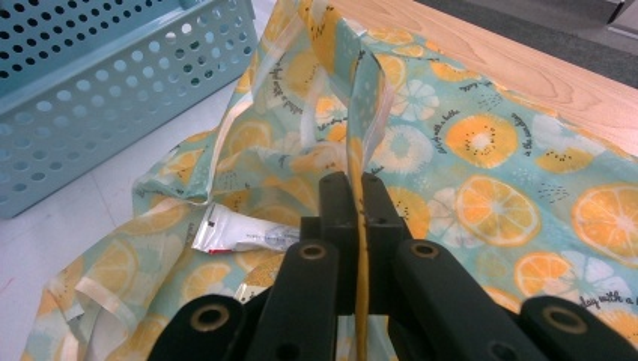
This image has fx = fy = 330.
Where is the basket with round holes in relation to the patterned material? The basket is next to the patterned material, at the upper left of the photo.
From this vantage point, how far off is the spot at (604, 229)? 19.4 centimetres
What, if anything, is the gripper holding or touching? The gripper is pinching a fold of the thin fruit-patterned material between its black jaws.
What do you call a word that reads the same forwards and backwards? A palindrome
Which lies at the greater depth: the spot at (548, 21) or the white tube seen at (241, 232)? the spot at (548, 21)
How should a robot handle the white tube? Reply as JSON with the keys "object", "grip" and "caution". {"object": "white tube", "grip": "hold it gently around the middle", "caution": "avoid squeezing hard, as the contents could come out"}
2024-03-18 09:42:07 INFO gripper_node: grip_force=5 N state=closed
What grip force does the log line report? 5 N
